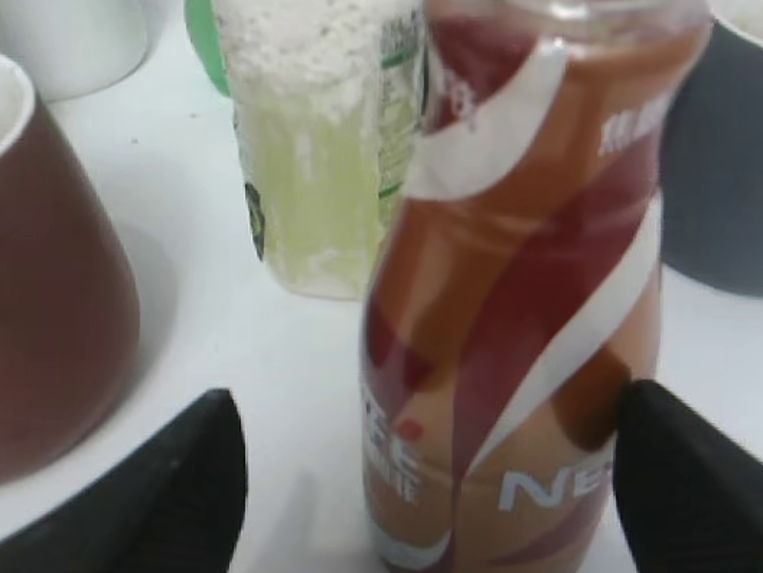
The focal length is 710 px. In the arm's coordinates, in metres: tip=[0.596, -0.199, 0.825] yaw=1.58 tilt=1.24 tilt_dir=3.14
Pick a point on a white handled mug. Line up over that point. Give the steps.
White handled mug: at (72, 31)
Going straight down, the gripper lands at: (433, 445)
Offset right in the picture ≈ -0.152 m
Offset up in the picture ≈ 0.240 m
Picture right, in the arm's axes = (cos(yaw), sin(yaw)) = (cos(1.58), sin(1.58)) = (-0.009, 1.000)
Picture up, in the arm's axes = (-sin(yaw), cos(yaw)) = (-1.000, -0.009)
Move = offset right × picture right + offset up × picture up = -0.152 × (-0.009, 1.000) + 0.240 × (-1.000, -0.009) = (-0.239, -0.154) m
Goal = tip + move = (0.596, -0.199) + (-0.239, -0.154) = (0.357, -0.353) m
Length of the move = √((-0.239)² + (-0.154)²) = 0.284 m
Lined up to begin with (within 0.02 m)? 0.284 ≥ 0.02, so no
